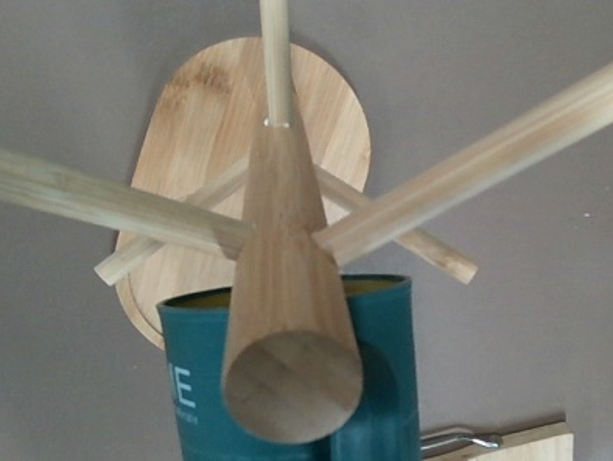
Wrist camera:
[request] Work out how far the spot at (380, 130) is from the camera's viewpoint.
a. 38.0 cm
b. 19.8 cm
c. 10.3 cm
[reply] a
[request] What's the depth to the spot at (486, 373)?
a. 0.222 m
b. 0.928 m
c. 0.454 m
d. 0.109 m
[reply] c
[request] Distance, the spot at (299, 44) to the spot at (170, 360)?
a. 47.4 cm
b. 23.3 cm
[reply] b
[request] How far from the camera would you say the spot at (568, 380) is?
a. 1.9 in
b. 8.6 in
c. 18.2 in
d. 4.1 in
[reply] c
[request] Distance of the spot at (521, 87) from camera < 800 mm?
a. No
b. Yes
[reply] b
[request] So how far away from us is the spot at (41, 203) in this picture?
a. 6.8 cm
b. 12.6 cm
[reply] b
